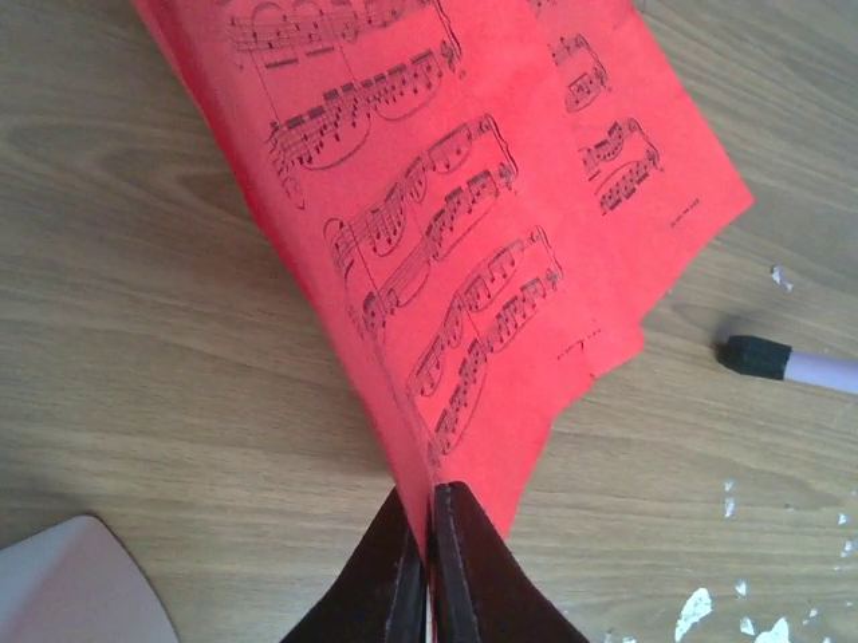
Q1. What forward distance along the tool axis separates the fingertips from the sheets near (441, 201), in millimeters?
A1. About 137 mm, forward only.

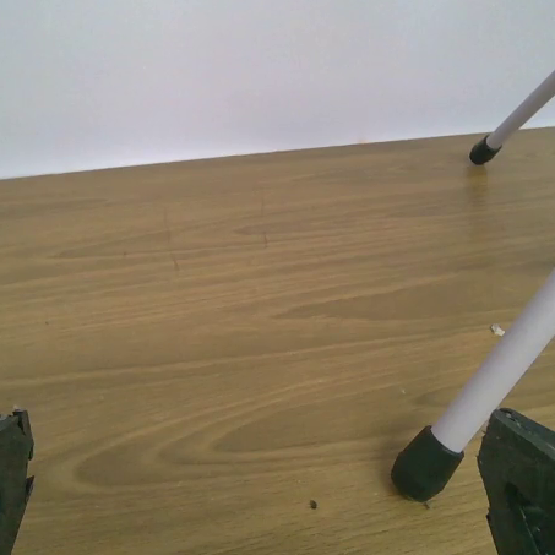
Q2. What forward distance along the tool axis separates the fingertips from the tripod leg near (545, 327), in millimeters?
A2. About 68 mm, forward only.

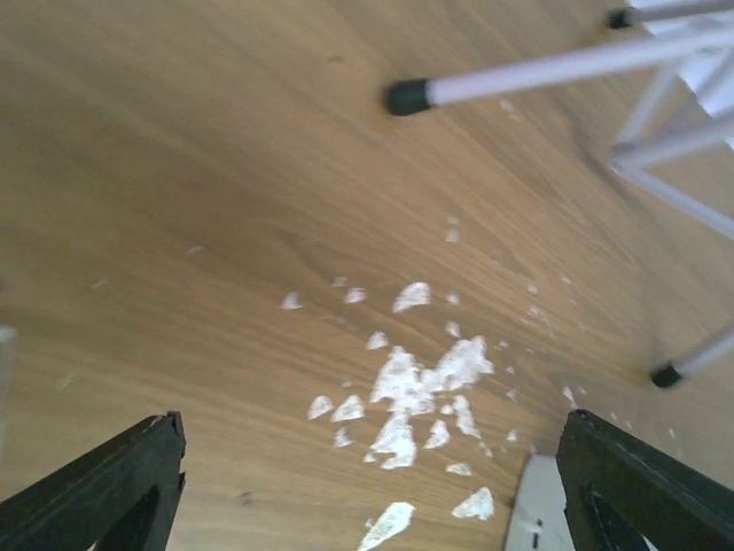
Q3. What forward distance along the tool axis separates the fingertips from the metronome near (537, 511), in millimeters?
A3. About 112 mm, forward only.

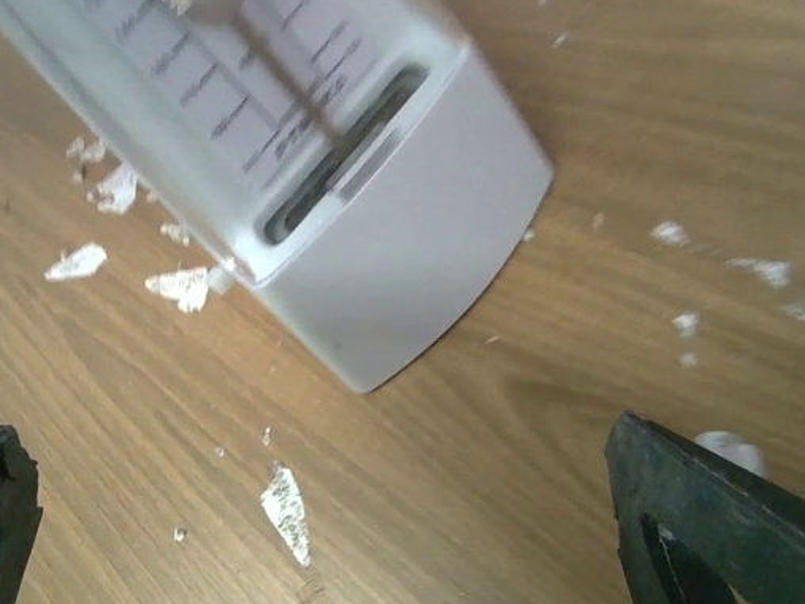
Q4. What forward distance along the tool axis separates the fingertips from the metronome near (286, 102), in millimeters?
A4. About 69 mm, forward only.

